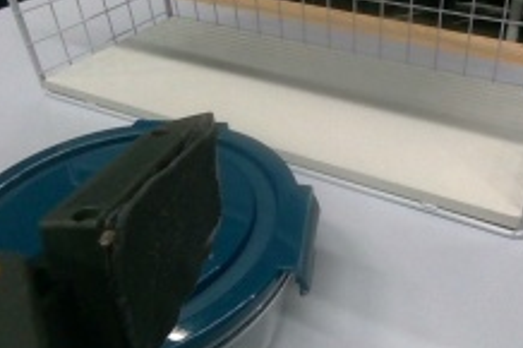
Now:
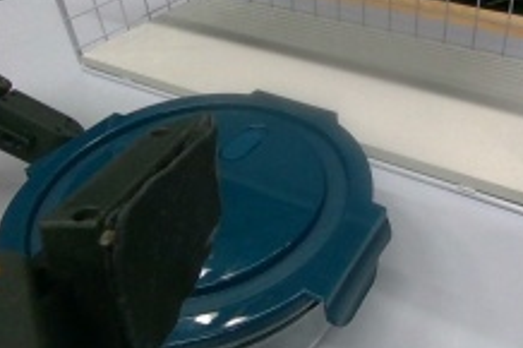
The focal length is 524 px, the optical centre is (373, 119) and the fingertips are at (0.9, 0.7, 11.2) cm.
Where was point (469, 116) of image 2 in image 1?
[430, 135]
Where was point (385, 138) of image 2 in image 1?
[348, 157]
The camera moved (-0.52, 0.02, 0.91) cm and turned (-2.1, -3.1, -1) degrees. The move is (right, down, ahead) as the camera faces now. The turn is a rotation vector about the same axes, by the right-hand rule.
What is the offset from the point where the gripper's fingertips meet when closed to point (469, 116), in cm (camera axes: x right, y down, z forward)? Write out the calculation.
Match in image 1: (430, 135)
Lens distortion: small
Corrected for the turn = (430, 135) rotated by (2.1, 3.1, 1) degrees = (459, 117)
Parallax in x = 459 - 469 = -10 px
Pixels from centre = 459 - 373 = 86 px
Depth = (focal length * move right - pixels from centre * move ahead) / parallax = (524 * (-0.52) - 86 * 0.91) / (-10) = (-272.48 - 78.26) / (-10) = -350.74 / (-10) = 35.1 cm
Right of the camera = (x - centre x) * depth / focal length = (469 - 373) * 35.1 / 524 = 6.4 cm
Down from the camera = (y - centre y) * depth / focal length = (116 - 119) * 35.1 / 524 = -0.2 cm
From the fingertips = (right, down, depth) - fingertips = (6.4, -0.2, 35.1) - (0.9, 0.7, 11.2) = (5.5, -0.9, 23.9) cm
Between the fingers? no
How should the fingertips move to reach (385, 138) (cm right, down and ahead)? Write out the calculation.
Match in image 1: (348, 157)
Lens distortion: small
Corrected for the turn = (348, 157) rotated by (2.1, 3.1, 1) degrees = (376, 138)
Parallax in x = 376 - 385 = -9 px, too small to triangulate
Depth by eye ~ 33.6 cm
Right of the camera = (x - centre x) * depth / focal length = (385 - 373) * 33.6 / 524 = 0.8 cm
Down from the camera = (y - centre y) * depth / focal length = (138 - 119) * 33.6 / 524 = 1.2 cm
From the fingertips = (right, down, depth) - fingertips = (0.8, 1.2, 33.6) - (0.9, 0.7, 11.2) = (-0.1, 0.5, 22.4) cm
Between the fingers? no
